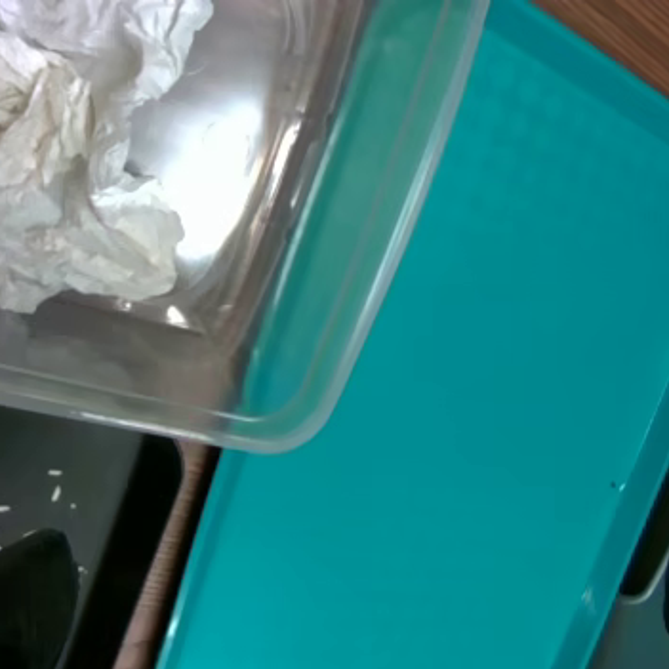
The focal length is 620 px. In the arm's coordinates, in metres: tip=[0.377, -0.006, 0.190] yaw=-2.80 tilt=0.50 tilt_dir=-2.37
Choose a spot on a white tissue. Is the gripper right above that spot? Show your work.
White tissue: at (10, 79)
Where the gripper would land: (169, 318)
Gap right in the picture ≈ -0.047 m
Gap up in the picture ≈ 0.086 m
Picture right, in the arm's axes = (cos(yaw), sin(yaw)) = (cos(-2.80), sin(-2.80)) = (-0.942, -0.335)
Picture up, in the arm's axes = (-sin(yaw), cos(yaw)) = (0.335, -0.942)
Move = gap right × picture right + gap up × picture up = -0.047 × (-0.942, -0.335) + 0.086 × (0.335, -0.942) = (0.073, -0.065) m
Target = tip + move = (0.377, -0.006) + (0.073, -0.065) = (0.450, -0.071) m
Length of the move = √(0.073² + (-0.065)²) = 0.098 m
Lined up (within 0.02 m)? 0.098 ≥ 0.02, so no
